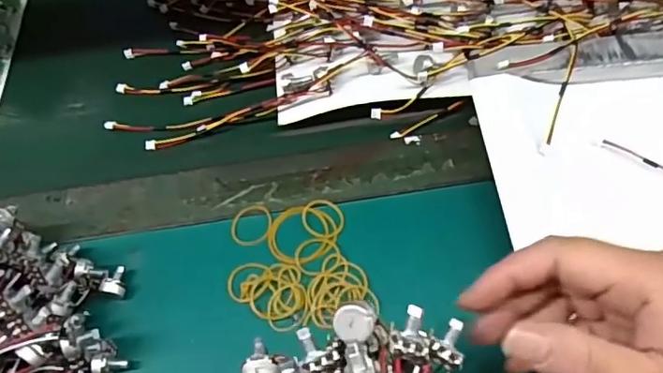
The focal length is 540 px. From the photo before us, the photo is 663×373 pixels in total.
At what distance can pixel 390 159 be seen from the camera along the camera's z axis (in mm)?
405

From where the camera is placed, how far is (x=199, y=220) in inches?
15.48

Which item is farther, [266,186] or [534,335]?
[266,186]

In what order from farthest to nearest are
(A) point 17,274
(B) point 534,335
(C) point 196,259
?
(C) point 196,259 > (A) point 17,274 > (B) point 534,335

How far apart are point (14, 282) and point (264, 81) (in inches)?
9.73

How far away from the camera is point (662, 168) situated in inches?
14.56

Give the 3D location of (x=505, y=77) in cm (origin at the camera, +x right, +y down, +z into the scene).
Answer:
(12.7, -8.0, 39.7)

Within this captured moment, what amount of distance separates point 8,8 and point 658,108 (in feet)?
1.920

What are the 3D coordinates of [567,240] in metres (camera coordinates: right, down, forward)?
(0.095, 0.022, 0.220)

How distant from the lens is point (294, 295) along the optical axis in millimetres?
356

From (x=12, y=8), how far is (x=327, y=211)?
1.308 ft

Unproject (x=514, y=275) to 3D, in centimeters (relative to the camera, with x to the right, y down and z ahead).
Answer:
(7.6, 3.7, 22.5)

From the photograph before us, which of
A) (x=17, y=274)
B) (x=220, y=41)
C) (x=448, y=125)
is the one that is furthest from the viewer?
(x=220, y=41)

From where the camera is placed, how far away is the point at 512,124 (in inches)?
14.77

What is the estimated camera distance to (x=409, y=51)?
0.429 meters

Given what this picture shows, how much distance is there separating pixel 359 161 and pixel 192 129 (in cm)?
14.2

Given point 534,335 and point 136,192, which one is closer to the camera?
point 534,335

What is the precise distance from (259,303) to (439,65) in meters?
0.225

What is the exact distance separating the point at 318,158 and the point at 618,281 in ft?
0.810

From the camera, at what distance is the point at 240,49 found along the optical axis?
1.563 ft

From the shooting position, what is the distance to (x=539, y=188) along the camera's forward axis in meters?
0.354

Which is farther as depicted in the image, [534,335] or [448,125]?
[448,125]

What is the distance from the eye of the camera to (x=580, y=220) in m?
0.347
